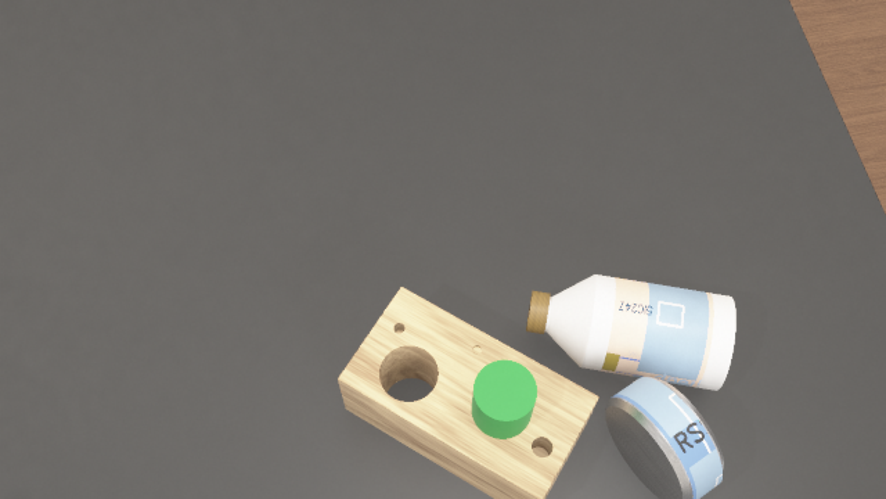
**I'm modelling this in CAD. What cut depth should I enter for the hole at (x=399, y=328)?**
about 0.013 metres

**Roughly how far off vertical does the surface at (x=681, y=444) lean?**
about 73°

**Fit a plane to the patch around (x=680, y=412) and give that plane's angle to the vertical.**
about 85°

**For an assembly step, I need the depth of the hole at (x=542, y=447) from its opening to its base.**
about 0.024 metres

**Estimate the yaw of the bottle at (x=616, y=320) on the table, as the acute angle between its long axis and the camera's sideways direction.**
about 10°

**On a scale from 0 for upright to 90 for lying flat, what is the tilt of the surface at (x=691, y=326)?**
about 79°

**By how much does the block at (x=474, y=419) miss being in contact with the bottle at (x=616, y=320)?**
about 0.027 metres

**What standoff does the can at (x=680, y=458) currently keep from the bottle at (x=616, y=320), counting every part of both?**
about 0.008 metres

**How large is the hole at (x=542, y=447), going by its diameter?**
about 0.014 metres

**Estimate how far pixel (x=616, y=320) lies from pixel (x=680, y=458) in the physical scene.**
about 0.104 metres

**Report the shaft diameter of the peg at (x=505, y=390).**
about 0.040 metres

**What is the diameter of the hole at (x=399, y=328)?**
about 0.008 metres

